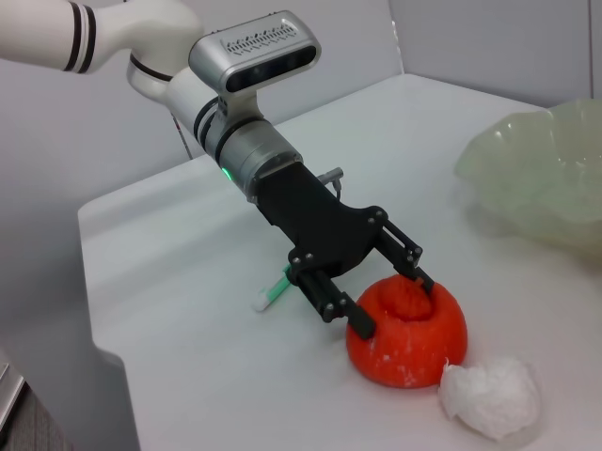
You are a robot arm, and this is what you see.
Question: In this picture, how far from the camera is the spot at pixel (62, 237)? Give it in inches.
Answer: 35.3

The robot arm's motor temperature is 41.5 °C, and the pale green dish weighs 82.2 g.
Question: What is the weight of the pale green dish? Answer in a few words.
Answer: 82.2 g

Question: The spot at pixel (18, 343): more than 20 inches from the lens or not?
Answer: yes

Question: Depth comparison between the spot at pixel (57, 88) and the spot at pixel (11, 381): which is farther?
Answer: spot at pixel (11, 381)

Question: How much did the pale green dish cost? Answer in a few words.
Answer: Can't tell from the photo

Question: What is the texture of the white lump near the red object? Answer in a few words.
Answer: Crumpled and wrinkled

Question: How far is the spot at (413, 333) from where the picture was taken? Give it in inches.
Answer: 15.1

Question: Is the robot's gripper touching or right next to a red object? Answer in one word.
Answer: Yes

